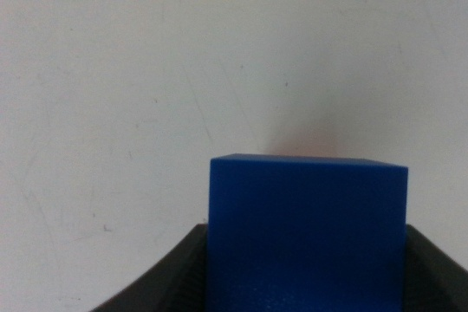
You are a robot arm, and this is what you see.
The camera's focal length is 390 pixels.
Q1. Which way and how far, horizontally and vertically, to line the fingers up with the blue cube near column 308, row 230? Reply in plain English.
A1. Jog 0.002 meters to the right and 0.018 meters up.

